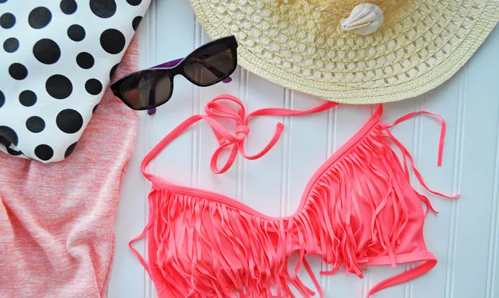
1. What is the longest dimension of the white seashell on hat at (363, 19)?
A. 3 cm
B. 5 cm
B
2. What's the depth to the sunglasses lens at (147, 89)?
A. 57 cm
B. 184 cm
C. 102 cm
A
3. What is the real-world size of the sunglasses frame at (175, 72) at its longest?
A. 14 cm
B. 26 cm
A
